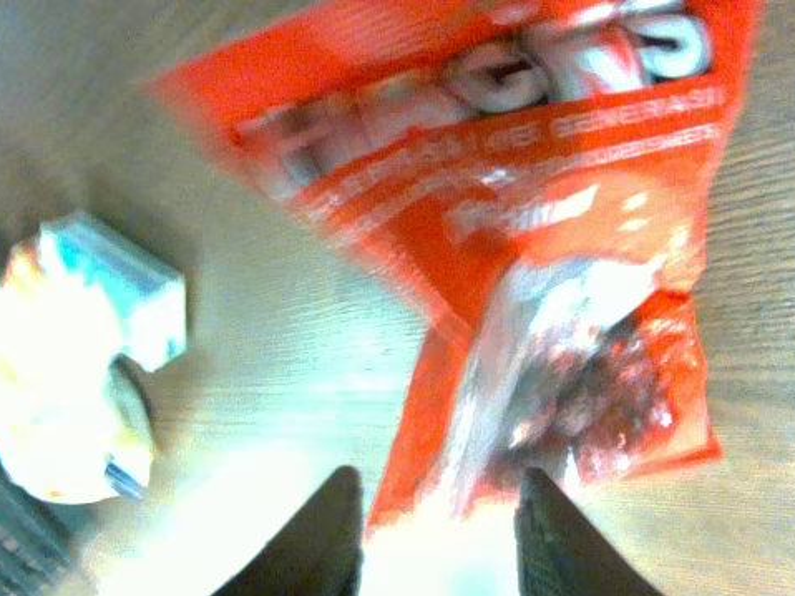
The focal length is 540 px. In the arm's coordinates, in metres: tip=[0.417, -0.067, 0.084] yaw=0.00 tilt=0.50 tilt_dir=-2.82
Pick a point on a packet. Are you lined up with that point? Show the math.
Packet: at (487, 138)
Spot straight below the gripper: (512, 370)
Offset right in the picture ≈ -0.017 m
Offset up in the picture ≈ 0.045 m
Picture right, in the arm's axes = (cos(yaw), sin(yaw)) = (cos(0.00), sin(0.00)) = (1.000, 0.000)
Picture up, in the arm's axes = (-sin(yaw), cos(yaw)) = (0.000, 1.000)
Move = offset right * picture right + offset up * picture up = -0.017 * (1.000, 0.000) + 0.045 * (0.000, 1.000) = (-0.017, 0.045) m
New position = tip + move = (0.417, -0.067) + (-0.017, 0.045) = (0.400, -0.022) m
Length of the move = sqrt((-0.017)^2 + 0.045^2) = 0.048 m
Lined up (within 0.02 m)? 0.048 >= 0.02, so no
